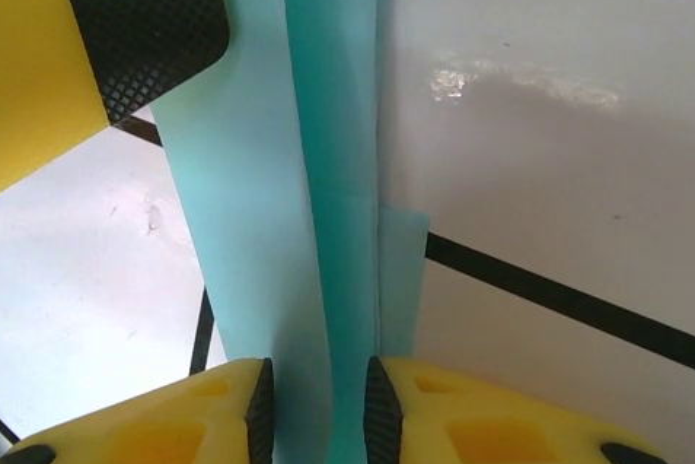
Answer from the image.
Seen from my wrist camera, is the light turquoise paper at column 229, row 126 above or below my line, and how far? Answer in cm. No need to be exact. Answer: 4cm up
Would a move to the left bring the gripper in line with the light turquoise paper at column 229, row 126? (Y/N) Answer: Y
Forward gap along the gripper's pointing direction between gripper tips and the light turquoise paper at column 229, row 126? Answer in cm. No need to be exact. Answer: 2cm
